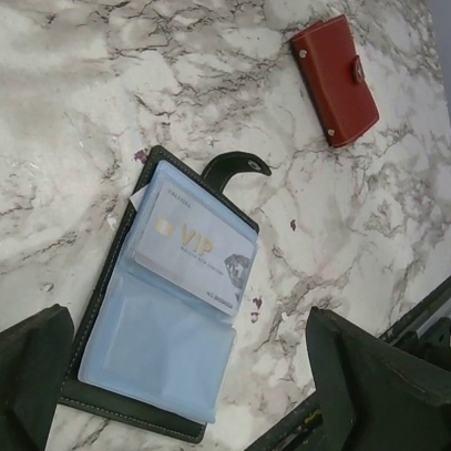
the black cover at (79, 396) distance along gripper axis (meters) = 0.008
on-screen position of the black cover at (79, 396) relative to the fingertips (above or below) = below
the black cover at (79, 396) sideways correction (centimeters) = left: 5.8
